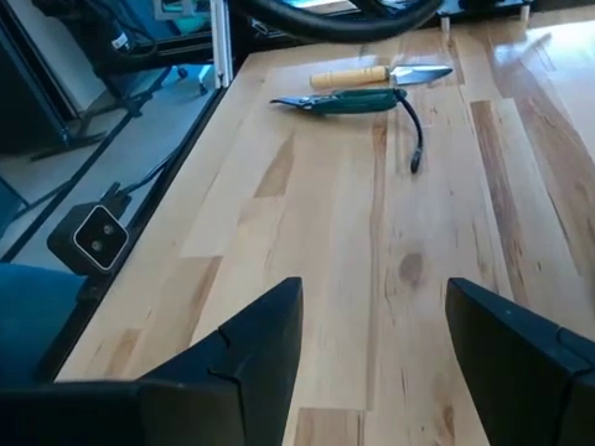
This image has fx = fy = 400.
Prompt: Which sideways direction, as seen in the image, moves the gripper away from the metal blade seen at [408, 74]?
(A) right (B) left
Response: B

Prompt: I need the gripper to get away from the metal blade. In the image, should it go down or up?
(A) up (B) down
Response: B

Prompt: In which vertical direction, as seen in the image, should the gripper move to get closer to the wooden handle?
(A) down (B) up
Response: B

